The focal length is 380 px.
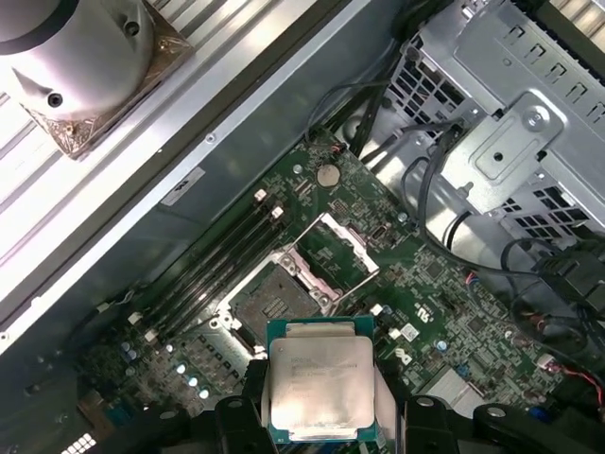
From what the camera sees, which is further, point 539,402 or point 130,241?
point 539,402

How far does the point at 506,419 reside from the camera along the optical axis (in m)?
0.102

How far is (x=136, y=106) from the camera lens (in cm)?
36.2

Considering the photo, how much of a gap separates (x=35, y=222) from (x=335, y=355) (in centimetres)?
34.6

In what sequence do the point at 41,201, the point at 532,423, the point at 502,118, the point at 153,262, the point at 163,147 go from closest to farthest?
the point at 532,423
the point at 163,147
the point at 502,118
the point at 153,262
the point at 41,201

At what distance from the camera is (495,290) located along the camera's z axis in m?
0.333

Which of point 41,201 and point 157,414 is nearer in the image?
point 157,414

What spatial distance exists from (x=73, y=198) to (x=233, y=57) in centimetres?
20.7

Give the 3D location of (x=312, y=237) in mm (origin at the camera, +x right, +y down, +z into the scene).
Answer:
(11, 6, 328)

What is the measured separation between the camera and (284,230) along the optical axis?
32.8cm

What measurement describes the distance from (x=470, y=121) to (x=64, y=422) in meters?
0.358

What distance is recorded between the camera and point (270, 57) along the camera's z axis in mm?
184

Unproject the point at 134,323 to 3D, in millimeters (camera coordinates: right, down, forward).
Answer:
(-137, 76, 309)

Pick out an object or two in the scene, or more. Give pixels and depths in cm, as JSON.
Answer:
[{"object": "cpu cover", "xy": [336, 251], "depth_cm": 32.7}]

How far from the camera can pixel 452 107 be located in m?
0.278

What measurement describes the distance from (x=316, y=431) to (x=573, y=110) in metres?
0.258

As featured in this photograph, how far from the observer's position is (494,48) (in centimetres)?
25.3

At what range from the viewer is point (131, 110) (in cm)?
36.2
